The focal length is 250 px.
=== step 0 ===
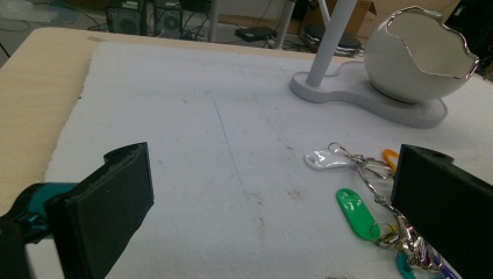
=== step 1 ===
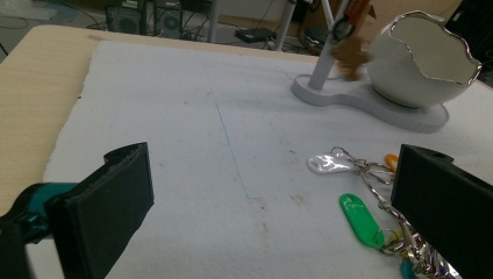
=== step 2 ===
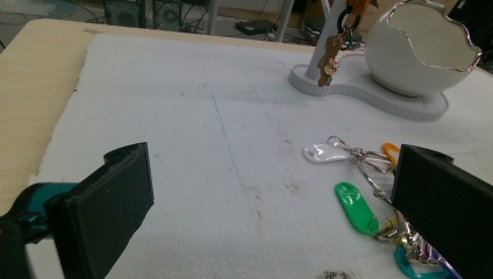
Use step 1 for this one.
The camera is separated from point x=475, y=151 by 34 cm.
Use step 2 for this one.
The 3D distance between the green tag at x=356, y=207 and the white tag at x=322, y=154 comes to 6 cm.
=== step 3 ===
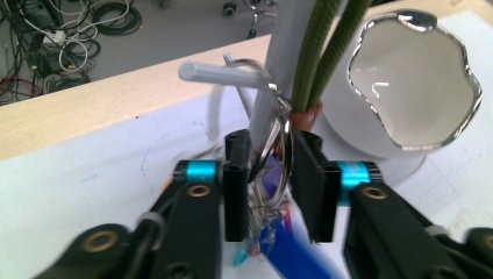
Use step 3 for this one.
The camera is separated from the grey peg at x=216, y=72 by 9 cm.
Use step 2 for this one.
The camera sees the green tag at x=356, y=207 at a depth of 20 cm.
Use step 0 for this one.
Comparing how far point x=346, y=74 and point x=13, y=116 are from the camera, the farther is point x=346, y=74.
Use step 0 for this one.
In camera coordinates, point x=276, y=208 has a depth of 19 cm.
